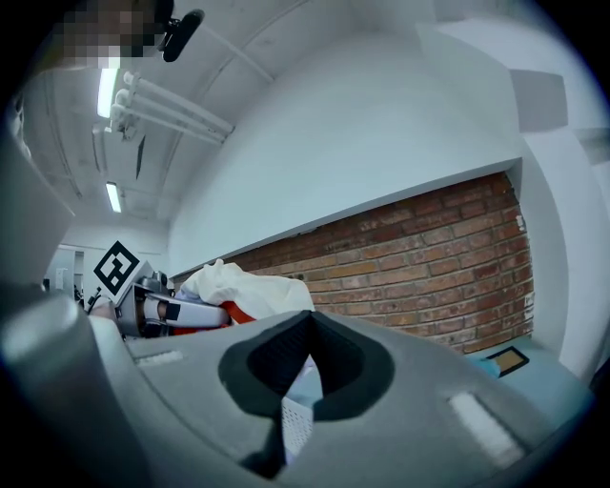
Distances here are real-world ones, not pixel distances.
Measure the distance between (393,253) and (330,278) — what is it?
30.1 centimetres

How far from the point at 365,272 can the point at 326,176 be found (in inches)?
16.96

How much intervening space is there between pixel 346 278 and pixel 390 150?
0.55m

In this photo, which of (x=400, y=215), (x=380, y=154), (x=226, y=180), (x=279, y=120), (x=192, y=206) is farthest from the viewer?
(x=192, y=206)

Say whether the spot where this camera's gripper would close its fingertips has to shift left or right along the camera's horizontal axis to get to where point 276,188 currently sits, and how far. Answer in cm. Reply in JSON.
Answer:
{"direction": "left", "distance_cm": 15.3}

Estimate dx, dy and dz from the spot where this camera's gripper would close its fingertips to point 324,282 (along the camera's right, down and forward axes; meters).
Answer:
(0.090, 0.151, 0.569)

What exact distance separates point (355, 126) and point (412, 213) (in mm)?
434

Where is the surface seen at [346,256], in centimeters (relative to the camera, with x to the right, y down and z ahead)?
(17.5, 7.4, 62.9)

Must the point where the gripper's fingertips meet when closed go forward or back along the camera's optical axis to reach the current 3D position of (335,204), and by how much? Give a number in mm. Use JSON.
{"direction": "forward", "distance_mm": 424}

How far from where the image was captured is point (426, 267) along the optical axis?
0.45 meters

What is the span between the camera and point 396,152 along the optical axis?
0.42 meters

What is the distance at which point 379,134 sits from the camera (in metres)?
0.45

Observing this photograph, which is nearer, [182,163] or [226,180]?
[226,180]

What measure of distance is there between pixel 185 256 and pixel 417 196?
8.478 feet

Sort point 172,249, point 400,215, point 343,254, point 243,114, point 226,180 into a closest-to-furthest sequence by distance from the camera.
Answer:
point 400,215, point 343,254, point 226,180, point 243,114, point 172,249

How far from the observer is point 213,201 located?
1.24 meters

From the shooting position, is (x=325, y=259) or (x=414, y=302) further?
(x=325, y=259)

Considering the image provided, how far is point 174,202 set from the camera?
2.67 meters

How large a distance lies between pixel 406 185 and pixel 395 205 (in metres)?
0.14

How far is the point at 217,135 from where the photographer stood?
4.174 ft

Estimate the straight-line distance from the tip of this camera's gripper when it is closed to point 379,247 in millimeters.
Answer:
541

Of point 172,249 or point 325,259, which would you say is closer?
point 325,259

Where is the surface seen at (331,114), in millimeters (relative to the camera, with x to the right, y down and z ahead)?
(119, -626, 580)

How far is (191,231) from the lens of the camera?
5.336ft

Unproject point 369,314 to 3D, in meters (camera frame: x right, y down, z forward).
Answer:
(0.262, 0.312, 0.543)

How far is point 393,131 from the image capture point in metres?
0.42

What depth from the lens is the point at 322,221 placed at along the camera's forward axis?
61.0cm
